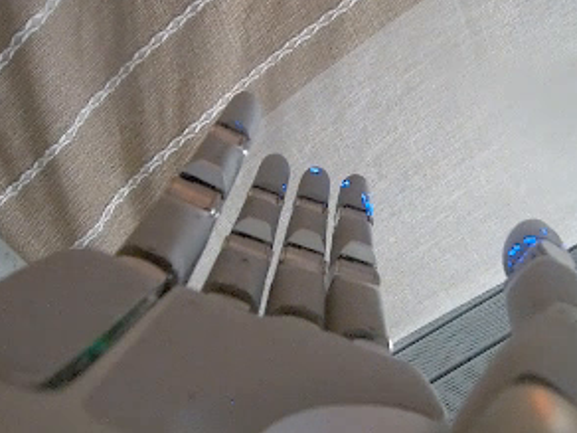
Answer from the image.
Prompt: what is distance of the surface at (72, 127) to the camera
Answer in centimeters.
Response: It's 63 cm away.

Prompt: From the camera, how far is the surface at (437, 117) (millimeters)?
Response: 668 mm, roughly.

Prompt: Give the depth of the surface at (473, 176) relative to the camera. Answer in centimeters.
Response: Around 71 cm.

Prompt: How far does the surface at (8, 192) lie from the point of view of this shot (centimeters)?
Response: The surface at (8, 192) sits about 65 cm away.

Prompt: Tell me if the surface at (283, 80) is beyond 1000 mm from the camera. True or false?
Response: False.

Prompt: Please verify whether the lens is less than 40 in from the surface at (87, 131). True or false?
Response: True.

